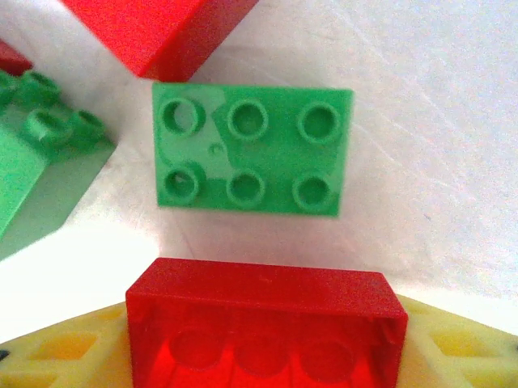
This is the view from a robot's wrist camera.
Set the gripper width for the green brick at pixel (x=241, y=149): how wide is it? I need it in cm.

2.9 cm, roughly.

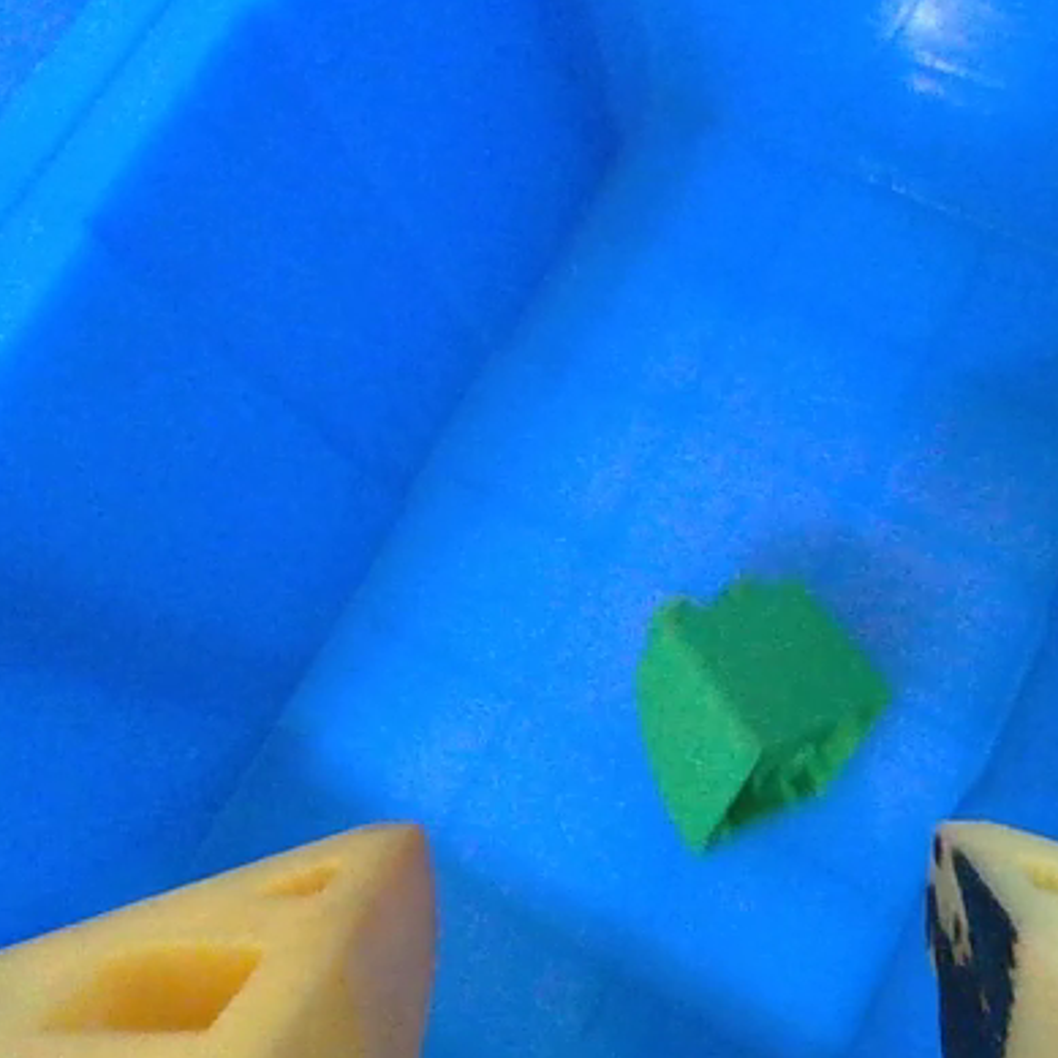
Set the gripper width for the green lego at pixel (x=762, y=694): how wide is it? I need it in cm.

4.0 cm, roughly.

